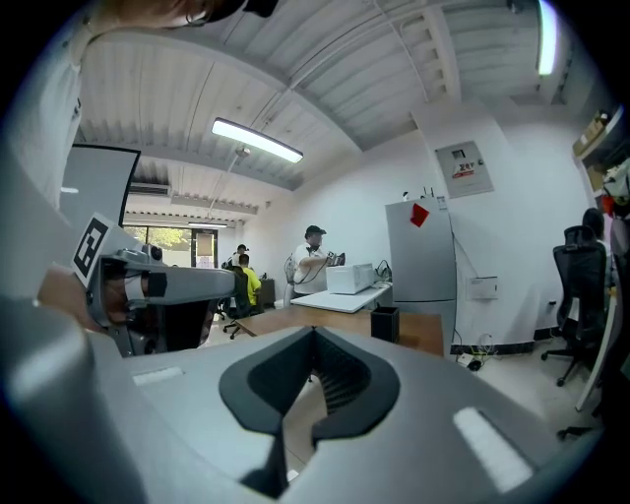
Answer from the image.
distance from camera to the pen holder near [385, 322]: 0.47 m.
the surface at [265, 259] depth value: 4.02 m.
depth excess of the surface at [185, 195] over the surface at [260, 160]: 0.58 m.
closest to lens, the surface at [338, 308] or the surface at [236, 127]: The surface at [338, 308].
